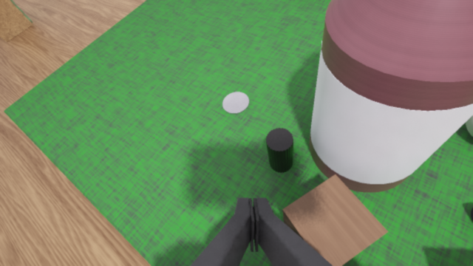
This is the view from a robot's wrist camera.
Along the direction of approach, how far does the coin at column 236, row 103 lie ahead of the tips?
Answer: 8.4 cm
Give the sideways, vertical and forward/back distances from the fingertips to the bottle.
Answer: Right 4.1 cm, up 7.2 cm and back 4.1 cm
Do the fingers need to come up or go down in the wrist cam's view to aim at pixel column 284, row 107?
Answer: Up
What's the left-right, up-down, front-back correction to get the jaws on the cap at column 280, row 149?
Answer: Right 1.7 cm, up 3.2 cm and forward 1.3 cm
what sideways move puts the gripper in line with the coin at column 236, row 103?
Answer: Left 0.8 cm
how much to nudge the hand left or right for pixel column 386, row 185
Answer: Right 7.7 cm
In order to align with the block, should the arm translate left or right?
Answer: Right
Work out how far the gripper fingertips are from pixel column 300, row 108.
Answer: 9.4 cm
